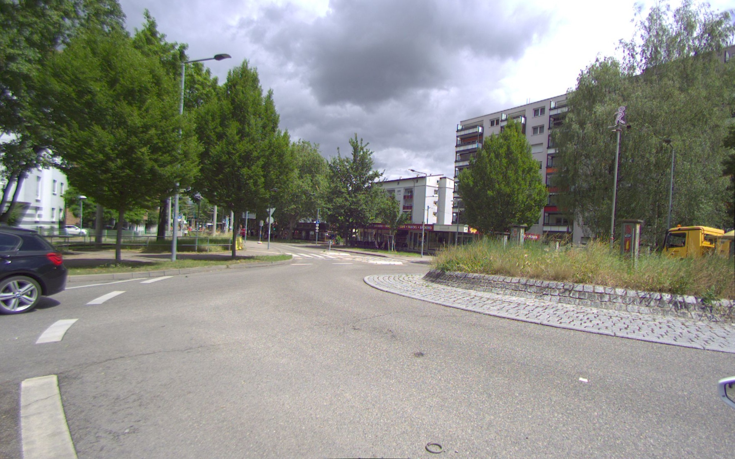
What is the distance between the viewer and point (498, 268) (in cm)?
941

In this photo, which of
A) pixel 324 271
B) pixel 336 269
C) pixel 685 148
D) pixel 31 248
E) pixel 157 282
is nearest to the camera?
pixel 31 248

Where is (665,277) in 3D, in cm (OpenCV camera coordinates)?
(579, 85, 738)

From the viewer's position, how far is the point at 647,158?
84.1 ft

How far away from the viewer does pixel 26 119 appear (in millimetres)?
12274

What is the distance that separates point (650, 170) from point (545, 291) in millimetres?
24257

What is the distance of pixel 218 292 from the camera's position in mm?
8481

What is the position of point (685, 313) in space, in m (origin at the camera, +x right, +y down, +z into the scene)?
(5.64, 1.40, 6.74)

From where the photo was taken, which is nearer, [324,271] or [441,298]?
[441,298]

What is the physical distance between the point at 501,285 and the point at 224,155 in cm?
1289

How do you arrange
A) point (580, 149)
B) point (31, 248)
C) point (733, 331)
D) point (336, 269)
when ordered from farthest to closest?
point (580, 149), point (336, 269), point (31, 248), point (733, 331)

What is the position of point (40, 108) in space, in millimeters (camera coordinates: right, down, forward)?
(-9724, -3512, 11094)

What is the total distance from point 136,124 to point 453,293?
995 cm

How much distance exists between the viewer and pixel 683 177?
1005 inches

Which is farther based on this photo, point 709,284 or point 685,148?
point 685,148

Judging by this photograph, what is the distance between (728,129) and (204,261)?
30132 millimetres

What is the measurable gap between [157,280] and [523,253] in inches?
375

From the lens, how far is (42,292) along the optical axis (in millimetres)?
6550

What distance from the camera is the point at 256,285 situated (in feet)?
31.6

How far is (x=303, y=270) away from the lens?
1471 centimetres

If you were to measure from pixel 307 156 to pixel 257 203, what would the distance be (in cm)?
5888

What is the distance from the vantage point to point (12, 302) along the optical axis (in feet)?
22.1
